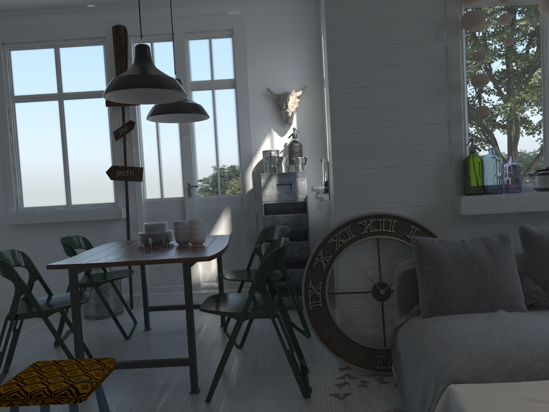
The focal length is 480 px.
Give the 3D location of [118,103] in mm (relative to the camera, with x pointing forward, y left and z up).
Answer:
(5701, 1868, 1328)

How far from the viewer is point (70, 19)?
19.0 ft

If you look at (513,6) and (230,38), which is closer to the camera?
(513,6)

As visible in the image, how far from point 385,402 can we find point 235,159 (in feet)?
12.2

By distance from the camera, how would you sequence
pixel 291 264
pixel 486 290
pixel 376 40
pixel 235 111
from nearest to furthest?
pixel 486 290
pixel 376 40
pixel 291 264
pixel 235 111

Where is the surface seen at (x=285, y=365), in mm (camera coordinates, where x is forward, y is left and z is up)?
(3636, -84, -1150)

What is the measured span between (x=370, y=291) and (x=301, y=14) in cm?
373

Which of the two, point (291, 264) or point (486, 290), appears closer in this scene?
point (486, 290)

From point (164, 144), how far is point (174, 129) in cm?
22

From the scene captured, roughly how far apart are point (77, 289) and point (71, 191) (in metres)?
3.14

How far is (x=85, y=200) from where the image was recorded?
19.6ft

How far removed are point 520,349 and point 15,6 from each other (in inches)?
246

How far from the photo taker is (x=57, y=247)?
5956 millimetres

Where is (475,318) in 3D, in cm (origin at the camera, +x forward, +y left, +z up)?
(271, -114, -59)

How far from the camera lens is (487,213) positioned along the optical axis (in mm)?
3336

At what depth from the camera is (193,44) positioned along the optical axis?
5848 millimetres

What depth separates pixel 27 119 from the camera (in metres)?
5.94

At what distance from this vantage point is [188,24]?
18.9 feet

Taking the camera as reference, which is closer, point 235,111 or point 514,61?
point 514,61

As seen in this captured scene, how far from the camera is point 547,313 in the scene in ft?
9.11

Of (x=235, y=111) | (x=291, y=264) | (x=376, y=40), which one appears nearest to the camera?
(x=376, y=40)

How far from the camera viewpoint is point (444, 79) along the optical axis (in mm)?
3451

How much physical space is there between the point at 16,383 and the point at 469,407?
1855mm
